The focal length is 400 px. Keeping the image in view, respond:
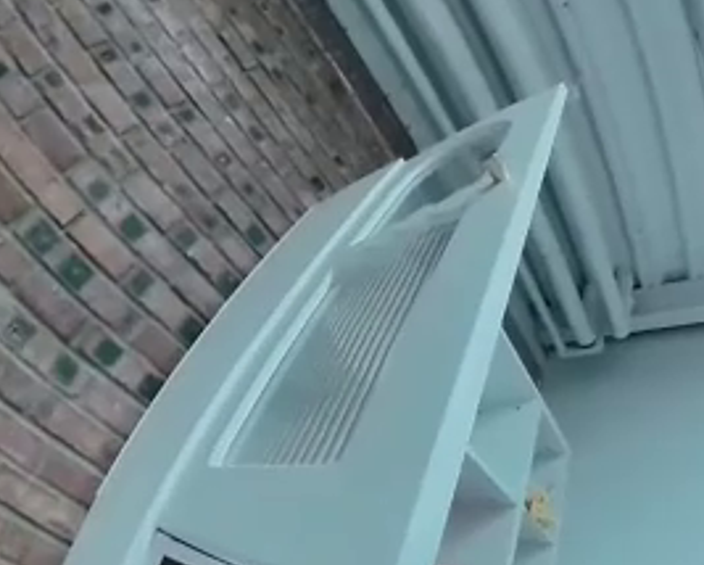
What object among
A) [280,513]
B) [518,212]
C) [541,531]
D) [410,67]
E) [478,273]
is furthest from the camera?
[410,67]

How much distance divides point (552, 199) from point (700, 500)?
1.160 m

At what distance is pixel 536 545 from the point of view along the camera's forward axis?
0.835 meters

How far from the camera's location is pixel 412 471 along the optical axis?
139 mm

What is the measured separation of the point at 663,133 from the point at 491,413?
4.061ft

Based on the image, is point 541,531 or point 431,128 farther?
point 431,128

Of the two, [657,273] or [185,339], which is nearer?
[185,339]

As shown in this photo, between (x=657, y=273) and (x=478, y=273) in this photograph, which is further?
(x=657, y=273)

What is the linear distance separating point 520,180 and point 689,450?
136.5 cm

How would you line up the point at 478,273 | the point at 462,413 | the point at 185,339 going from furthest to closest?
the point at 185,339, the point at 478,273, the point at 462,413

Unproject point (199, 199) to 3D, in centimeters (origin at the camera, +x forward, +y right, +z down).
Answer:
(78.0, -28.3, -15.8)

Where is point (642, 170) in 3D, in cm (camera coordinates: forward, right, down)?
(133.4, 108.4, -51.2)

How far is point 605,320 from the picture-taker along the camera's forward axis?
140.9cm

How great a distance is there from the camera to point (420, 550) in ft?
0.380

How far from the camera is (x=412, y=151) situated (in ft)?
4.410

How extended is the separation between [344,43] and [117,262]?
0.950 meters

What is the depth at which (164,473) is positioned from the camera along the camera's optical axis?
0.337 meters

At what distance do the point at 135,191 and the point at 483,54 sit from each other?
3.190 feet

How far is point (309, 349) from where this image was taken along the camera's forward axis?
1.227 feet

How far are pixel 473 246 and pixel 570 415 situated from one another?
151.9 centimetres

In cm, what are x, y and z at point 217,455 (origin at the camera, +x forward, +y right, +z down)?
(30.8, -11.4, 13.2)

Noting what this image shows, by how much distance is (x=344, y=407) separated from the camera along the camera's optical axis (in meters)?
0.244

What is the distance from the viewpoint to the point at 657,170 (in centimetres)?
129.8
